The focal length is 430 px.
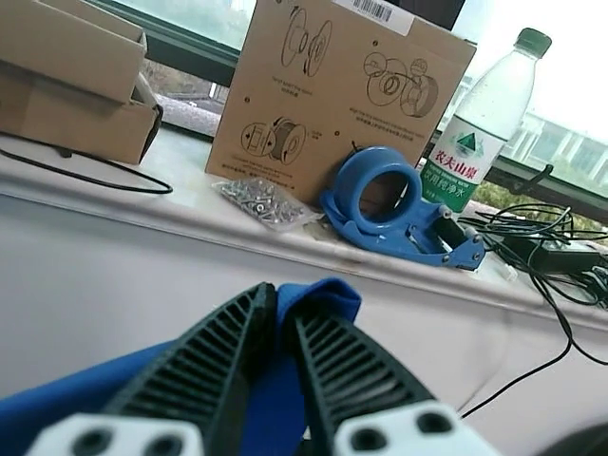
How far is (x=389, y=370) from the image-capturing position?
92 millimetres

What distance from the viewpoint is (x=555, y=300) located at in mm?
488

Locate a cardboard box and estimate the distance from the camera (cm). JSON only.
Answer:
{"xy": [342, 95], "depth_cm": 36.8}

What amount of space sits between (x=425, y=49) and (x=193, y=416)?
356 millimetres

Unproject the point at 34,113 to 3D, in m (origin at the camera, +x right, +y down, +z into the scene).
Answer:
(-0.213, -0.088, 0.327)

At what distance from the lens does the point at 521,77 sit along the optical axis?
0.409 meters

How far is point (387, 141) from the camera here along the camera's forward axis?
39.4 centimetres

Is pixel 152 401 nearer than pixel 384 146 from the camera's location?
Yes

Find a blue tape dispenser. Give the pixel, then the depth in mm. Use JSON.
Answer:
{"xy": [389, 203], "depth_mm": 417}

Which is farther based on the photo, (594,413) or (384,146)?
(594,413)

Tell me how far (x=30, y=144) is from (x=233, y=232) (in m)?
0.171

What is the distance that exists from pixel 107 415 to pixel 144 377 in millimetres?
11

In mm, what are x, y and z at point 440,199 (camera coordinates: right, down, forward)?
(132, -30, 448)

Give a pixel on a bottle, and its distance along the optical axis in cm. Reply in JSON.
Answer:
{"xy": [480, 133], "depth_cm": 41.8}

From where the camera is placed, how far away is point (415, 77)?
371mm

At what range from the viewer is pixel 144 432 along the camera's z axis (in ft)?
0.237

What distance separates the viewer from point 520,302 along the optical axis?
18.59 inches

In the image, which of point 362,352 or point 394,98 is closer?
point 362,352

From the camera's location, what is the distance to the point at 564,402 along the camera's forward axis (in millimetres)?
585
